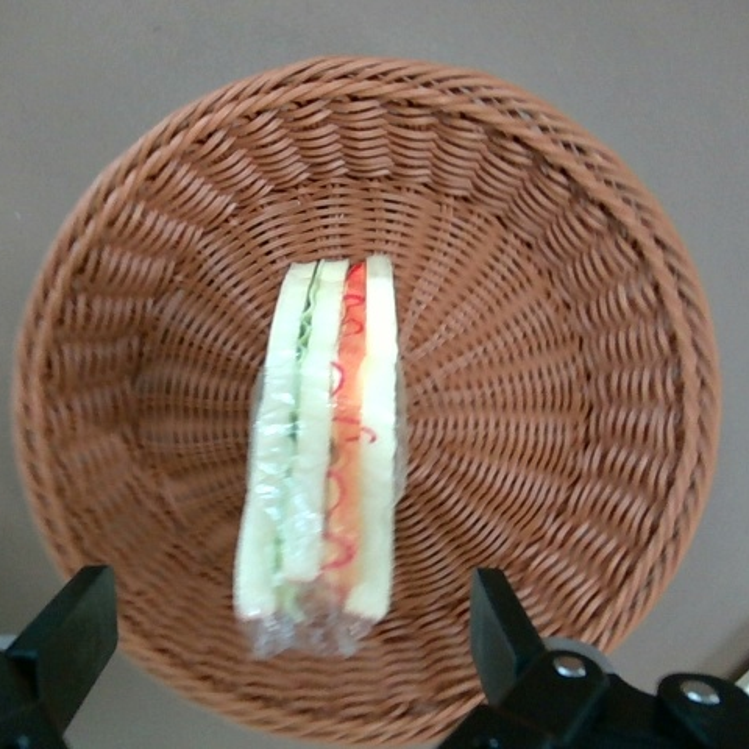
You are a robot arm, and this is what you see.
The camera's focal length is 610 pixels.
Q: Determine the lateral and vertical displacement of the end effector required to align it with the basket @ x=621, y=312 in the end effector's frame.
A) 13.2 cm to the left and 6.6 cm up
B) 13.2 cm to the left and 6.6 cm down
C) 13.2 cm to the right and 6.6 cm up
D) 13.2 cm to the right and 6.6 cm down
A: C
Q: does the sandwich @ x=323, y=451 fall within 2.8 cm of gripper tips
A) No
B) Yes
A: A
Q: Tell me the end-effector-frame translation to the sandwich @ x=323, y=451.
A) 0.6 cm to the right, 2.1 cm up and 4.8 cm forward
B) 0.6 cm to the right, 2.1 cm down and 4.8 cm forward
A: A
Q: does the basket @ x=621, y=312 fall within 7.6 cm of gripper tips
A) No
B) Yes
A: A
